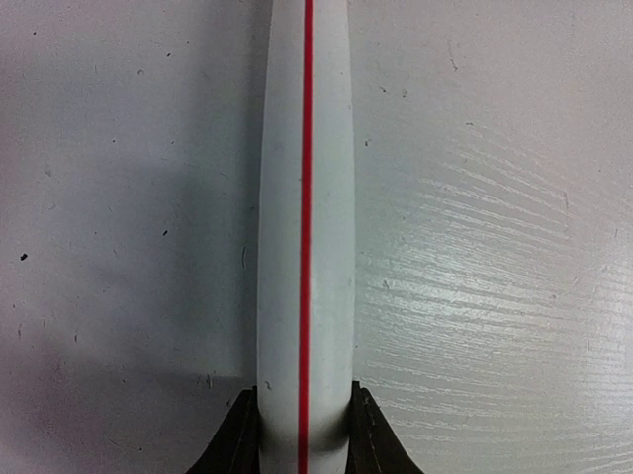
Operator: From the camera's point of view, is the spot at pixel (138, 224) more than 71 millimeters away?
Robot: yes
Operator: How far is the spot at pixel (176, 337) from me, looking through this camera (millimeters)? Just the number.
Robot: 99
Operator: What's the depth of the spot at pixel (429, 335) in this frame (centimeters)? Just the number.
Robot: 9.7
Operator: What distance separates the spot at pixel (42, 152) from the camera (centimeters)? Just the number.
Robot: 10.8
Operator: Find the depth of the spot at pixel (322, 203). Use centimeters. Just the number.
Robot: 9.1
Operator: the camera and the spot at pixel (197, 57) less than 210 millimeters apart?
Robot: yes
